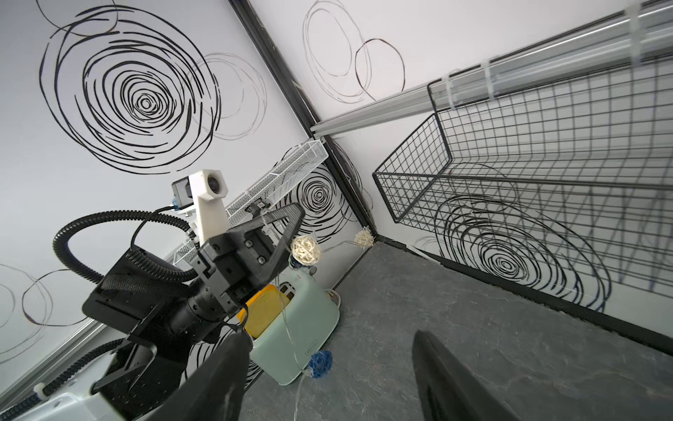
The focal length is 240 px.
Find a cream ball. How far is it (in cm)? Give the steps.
Location: (307, 249)
Edge pixels: (295, 238), (315, 263)
Apparent size = √((315 − 295)² + (263 − 238)²) = 32 px
True size ≈ 3.2 cm
Depth = focal length × true size ÷ apparent size = 240 × 3.2 ÷ 32 = 24.0 cm
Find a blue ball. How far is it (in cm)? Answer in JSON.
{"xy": [319, 362], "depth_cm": 57.6}
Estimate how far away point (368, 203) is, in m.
0.828
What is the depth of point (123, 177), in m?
0.526
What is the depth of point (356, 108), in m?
0.530
